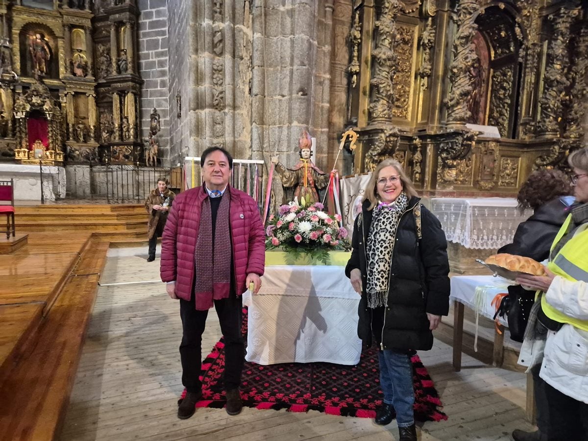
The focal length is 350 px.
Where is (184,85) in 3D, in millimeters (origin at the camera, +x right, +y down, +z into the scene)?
(-2299, -2834, 7270)

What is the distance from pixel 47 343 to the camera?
2861 millimetres

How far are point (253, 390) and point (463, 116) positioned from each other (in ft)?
18.5

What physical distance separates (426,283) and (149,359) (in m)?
2.57

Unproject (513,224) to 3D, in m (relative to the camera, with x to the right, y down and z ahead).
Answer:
(3.55, 0.07, 5.59)

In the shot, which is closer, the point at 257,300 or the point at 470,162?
the point at 257,300

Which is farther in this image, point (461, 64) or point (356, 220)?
point (461, 64)

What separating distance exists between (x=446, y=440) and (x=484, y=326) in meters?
2.09

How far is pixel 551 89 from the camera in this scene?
6.55 m

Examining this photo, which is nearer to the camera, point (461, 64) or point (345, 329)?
point (345, 329)

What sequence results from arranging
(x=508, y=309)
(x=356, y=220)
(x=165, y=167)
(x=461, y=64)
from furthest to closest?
(x=165, y=167)
(x=461, y=64)
(x=356, y=220)
(x=508, y=309)

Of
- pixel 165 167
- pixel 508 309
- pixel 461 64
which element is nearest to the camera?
pixel 508 309

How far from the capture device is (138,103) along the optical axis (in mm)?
12062

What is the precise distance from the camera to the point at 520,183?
6.89 m

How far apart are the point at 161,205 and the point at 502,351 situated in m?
6.00

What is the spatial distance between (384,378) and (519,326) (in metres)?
0.91

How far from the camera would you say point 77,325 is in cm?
321

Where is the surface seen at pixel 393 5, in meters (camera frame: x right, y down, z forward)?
(1.68, -3.64, 5.87)

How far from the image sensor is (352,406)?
2541mm

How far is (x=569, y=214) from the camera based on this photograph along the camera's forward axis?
1600mm

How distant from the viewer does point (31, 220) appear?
8.15 metres

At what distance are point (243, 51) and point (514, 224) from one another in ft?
17.9

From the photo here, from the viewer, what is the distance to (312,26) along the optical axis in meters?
6.10
